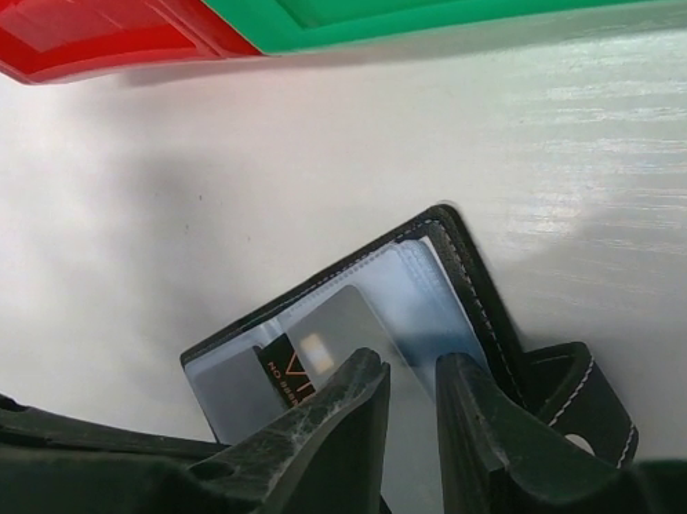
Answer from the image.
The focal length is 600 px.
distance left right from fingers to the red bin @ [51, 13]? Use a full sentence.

Seen from the wrist camera, the red bin @ [51, 13] is offset from the fingertips by 89 millimeters left.

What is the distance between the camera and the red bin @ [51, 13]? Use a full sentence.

Along the camera's viewing axis, the red bin @ [51, 13] is 145 millimeters out.

